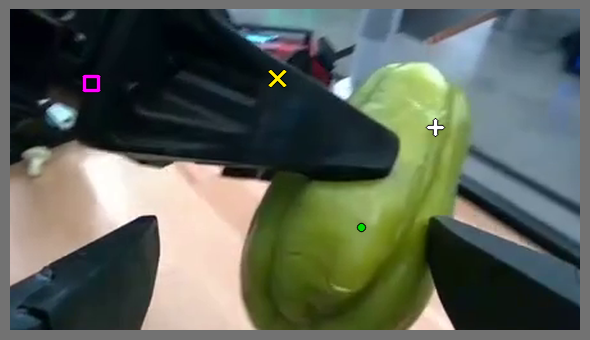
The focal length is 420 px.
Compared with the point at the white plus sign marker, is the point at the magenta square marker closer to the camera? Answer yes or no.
Yes.

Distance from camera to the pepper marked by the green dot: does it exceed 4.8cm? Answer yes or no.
Yes.

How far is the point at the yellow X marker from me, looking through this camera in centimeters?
10.7

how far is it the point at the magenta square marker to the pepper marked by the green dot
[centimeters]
7.7

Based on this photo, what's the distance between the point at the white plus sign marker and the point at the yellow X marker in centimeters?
5.0

